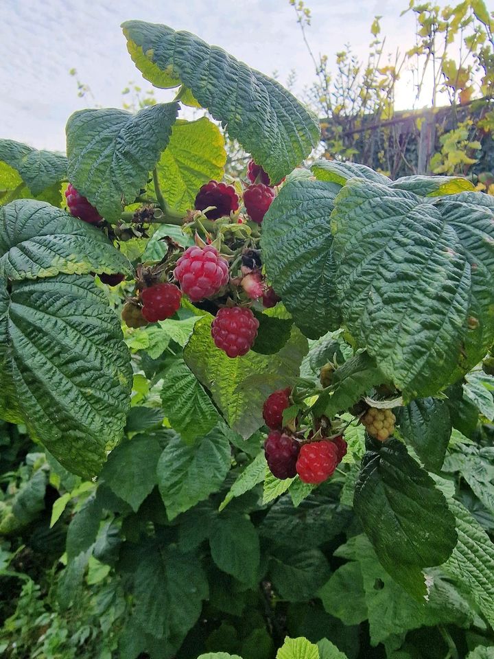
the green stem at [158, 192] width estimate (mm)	3
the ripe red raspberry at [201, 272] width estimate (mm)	20
